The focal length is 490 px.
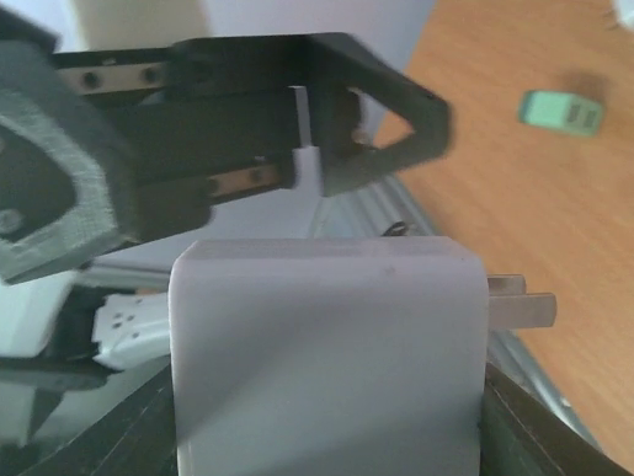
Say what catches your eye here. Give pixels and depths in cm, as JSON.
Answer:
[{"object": "plug", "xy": [328, 367], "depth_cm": 7.7}]

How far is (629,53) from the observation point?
0.334 metres

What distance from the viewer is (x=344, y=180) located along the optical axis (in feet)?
0.625

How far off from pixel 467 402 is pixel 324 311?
0.028m

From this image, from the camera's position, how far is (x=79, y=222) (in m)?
0.108

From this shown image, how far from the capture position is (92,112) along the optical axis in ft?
0.349

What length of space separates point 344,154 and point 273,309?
12.8cm

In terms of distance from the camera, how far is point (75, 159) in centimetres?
9.9

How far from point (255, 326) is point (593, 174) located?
0.355 m

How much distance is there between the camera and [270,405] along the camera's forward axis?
0.254ft

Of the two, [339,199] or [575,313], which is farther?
[339,199]

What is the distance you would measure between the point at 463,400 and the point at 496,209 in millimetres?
391

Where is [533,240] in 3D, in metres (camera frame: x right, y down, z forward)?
(0.180, 0.002, 0.396)

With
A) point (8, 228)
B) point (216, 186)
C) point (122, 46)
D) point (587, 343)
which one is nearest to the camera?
point (8, 228)

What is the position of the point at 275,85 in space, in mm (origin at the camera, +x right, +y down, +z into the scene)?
(-16, -60, 188)

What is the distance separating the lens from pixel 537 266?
0.390 meters

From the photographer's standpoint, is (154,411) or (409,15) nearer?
(154,411)

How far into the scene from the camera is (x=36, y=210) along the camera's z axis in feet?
0.442
